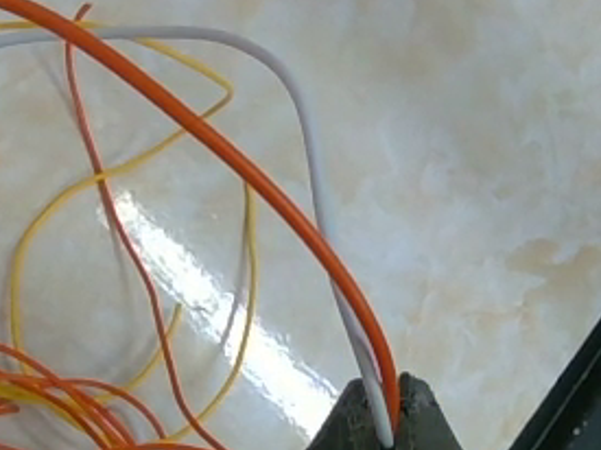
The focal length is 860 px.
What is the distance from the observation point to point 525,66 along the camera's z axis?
1.216ft

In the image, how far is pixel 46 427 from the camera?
261mm

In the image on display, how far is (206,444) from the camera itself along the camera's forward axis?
279 millimetres

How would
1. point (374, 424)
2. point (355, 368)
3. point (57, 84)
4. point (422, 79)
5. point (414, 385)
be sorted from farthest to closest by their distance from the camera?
point (422, 79) → point (355, 368) → point (57, 84) → point (414, 385) → point (374, 424)

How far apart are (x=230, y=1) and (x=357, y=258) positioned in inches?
4.07

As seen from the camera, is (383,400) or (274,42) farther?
(274,42)

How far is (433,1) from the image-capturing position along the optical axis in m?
0.357

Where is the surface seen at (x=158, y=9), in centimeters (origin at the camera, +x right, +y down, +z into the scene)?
(-4.8, -7.3, 30.5)

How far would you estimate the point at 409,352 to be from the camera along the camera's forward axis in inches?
12.52

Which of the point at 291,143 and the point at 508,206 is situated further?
the point at 508,206

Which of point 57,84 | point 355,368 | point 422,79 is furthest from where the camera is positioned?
point 422,79

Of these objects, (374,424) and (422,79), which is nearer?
(374,424)

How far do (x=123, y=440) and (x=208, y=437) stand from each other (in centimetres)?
2.8

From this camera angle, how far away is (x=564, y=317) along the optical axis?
35.3 centimetres

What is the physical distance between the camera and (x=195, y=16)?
310 millimetres

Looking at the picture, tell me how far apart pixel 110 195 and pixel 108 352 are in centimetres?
5.1

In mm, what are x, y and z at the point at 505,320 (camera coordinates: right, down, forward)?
(84, 39, 340)

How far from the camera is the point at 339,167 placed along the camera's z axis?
32.2 centimetres

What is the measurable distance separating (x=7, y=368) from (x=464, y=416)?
165mm

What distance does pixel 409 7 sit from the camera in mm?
351

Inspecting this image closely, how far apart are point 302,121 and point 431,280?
0.079 m

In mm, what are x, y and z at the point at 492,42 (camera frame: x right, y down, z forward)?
(83, -78, 366)

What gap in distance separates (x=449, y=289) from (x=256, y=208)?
3.29 inches
